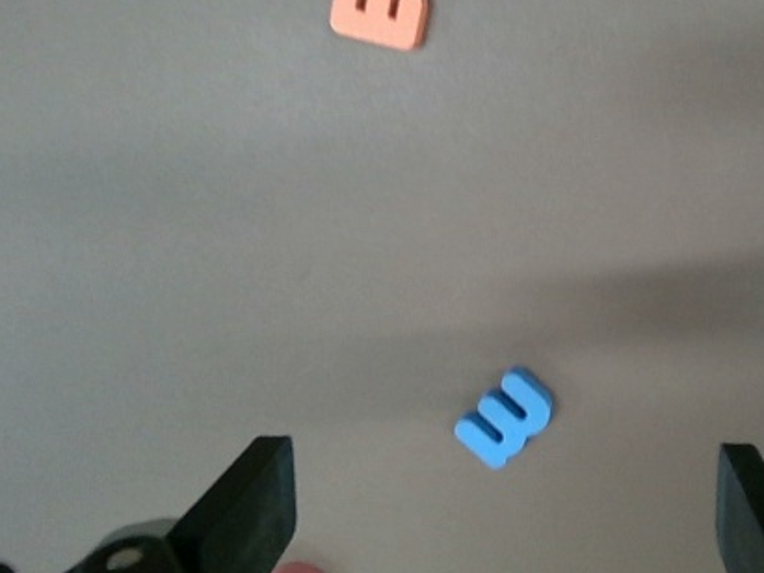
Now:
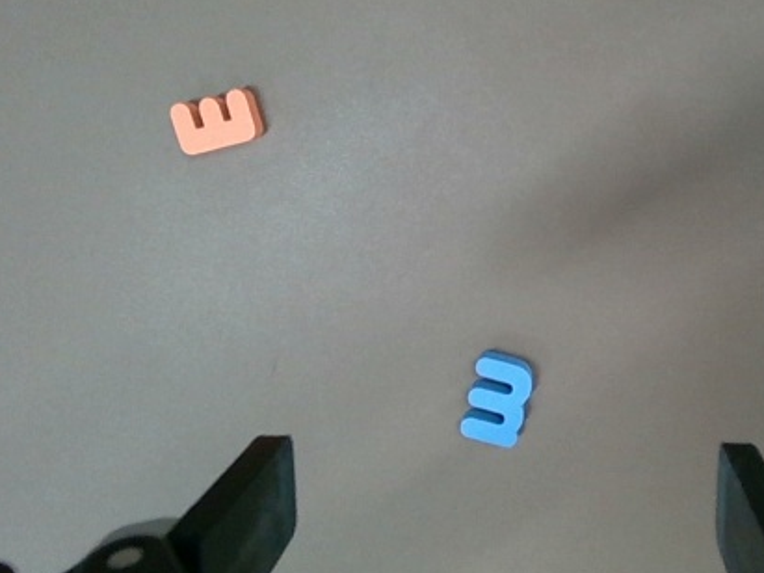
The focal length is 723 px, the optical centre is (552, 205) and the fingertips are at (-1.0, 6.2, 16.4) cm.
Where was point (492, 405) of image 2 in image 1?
[497, 420]
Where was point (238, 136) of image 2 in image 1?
[393, 39]
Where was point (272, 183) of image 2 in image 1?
[399, 99]
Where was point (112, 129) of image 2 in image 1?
out of view
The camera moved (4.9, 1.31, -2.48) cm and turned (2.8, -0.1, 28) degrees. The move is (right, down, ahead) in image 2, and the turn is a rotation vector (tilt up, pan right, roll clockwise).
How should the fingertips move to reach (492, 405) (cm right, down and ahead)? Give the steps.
Match in image 1: (497, 420)
Lens distortion: small
Without the rotation = (497, 420) rotated by (-2.8, 0.1, -28) degrees = (615, 458)
Disparity in x = 615 - 492 = 123 px
Pixels from centre = 615 - 552 = 63 px
Depth = (focal length × move right - pixels from centre × move ahead) / disparity = (723 × 4.9 - 63 × (-2.48)) / 123 = (3542.7 - (-156.24)) / 123 = 3698.94 / 123 = 30.1 cm
Right of the camera = (x - centre x) × depth / focal length = (492 - 552) × 30.1 / 723 = -2.5 cm
Down from the camera = (y - centre y) × depth / focal length = (405 - 205) × 30.1 / 723 = 8.3 cm
Offset = (right, down, depth) - fingertips = (-2.5, 8.3, 30.1) - (-1.0, 6.2, 16.4) = (-1.5, 2.1, 13.7) cm
Between the fingers? no
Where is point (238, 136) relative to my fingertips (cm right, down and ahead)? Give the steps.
Match in image 1: (393, 39)
Lens distortion: small
Without the rotation = (393, 39) rotated by (-2.8, 0.1, -28) degrees = (345, 167)
Disparity in x = 345 - 238 = 107 px
Pixels from centre = 345 - 552 = -207 px
Depth = (focal length × move right - pixels from centre × move ahead) / disparity = (723 × 4.9 - (-207) × (-2.48)) / 107 = (3542.7 - 513.36) / 107 = 3029.34 / 107 = 28.3 cm
Right of the camera = (x - centre x) × depth / focal length = (238 - 552) × 28.3 / 723 = -12.3 cm
Down from the camera = (y - centre y) × depth / focal length = (136 - 205) × 28.3 / 723 = -2.7 cm
Offset = (right, down, depth) - fingertips = (-12.3, -2.7, 28.3) - (-1.0, 6.2, 16.4) = (-11.3, -8.9, 11.9) cm
Between the fingers? no
